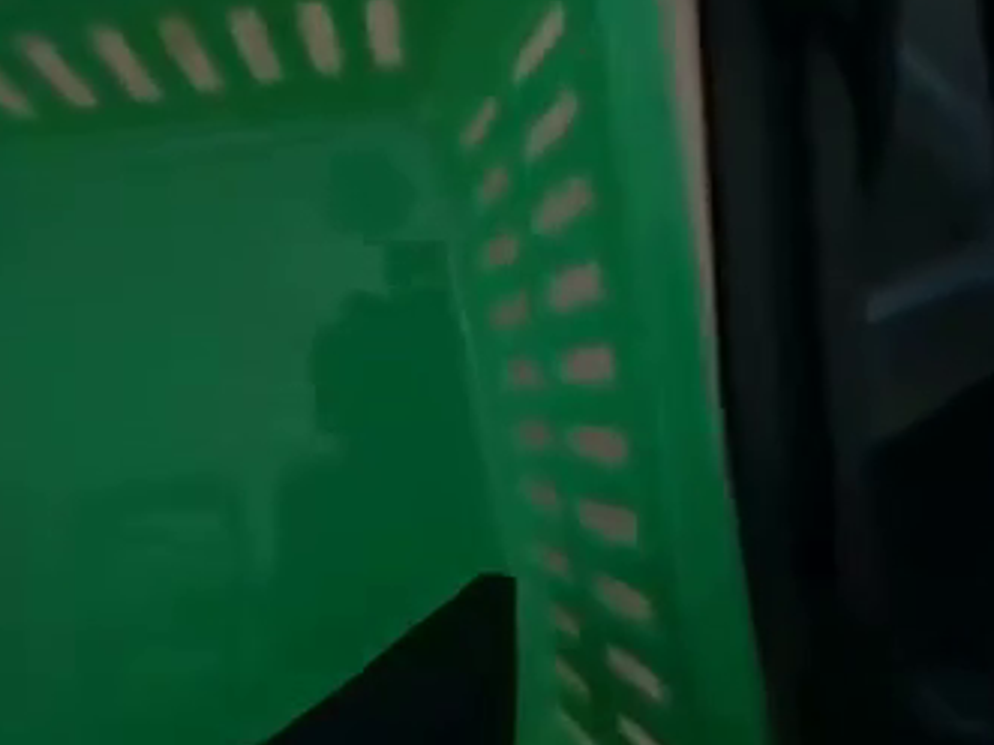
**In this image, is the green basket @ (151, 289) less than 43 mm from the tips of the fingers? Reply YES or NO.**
NO

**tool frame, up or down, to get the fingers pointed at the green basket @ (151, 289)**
up

